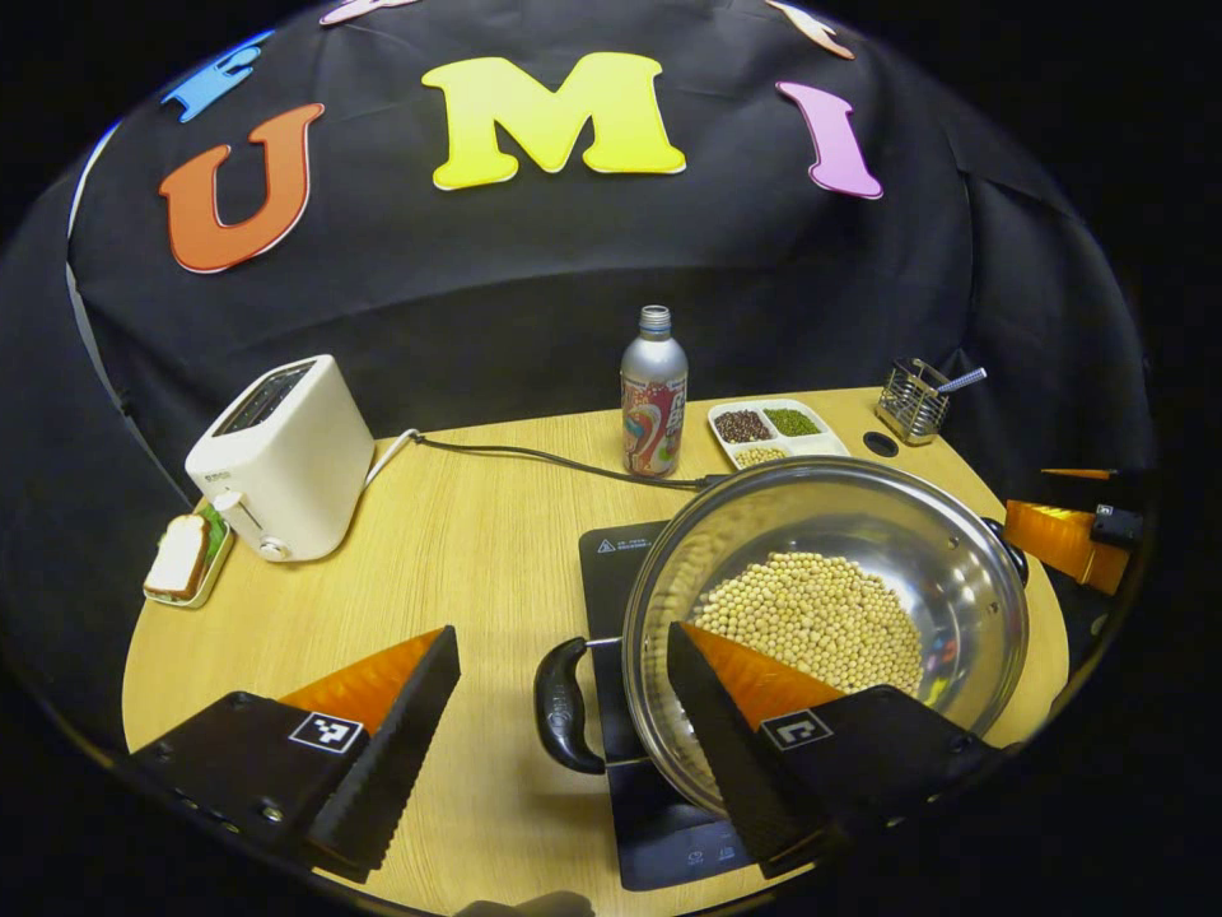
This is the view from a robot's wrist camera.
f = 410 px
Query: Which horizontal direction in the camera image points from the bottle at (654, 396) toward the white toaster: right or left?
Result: left
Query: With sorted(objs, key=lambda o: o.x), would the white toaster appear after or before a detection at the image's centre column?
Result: before
